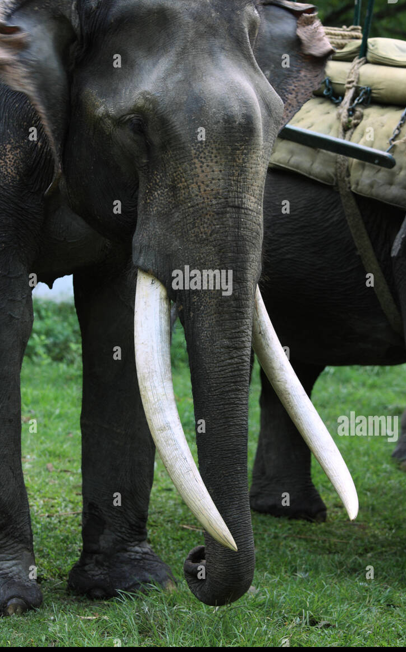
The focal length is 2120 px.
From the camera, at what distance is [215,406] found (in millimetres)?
6338

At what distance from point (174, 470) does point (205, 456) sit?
259mm

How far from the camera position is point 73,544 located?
1023 cm

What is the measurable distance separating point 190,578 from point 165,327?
779mm

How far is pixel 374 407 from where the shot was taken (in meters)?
18.2

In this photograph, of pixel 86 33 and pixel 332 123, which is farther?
pixel 332 123

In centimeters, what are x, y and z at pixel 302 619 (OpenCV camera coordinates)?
(36, 107, 774)

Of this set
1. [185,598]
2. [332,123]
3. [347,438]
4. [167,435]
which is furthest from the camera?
[347,438]

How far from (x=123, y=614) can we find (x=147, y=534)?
2621 millimetres

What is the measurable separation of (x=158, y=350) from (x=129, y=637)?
1.28m

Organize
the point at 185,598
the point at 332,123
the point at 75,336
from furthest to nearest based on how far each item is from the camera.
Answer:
the point at 75,336 → the point at 332,123 → the point at 185,598

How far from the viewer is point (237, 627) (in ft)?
23.8

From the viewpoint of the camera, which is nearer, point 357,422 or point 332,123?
point 332,123

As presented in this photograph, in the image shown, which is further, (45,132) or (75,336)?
(75,336)

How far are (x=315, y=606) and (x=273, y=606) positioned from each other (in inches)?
6.3

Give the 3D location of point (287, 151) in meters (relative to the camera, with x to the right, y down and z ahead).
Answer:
(0.43, -0.89, 10.85)

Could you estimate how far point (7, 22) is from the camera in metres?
6.79

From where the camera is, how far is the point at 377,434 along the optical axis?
52.7 ft

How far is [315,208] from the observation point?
10816mm

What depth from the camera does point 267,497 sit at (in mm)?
12393

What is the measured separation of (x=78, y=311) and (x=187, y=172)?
108 inches

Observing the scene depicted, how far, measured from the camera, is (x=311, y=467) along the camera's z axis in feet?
47.9

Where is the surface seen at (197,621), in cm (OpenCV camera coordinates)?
(-2, 102, 735)
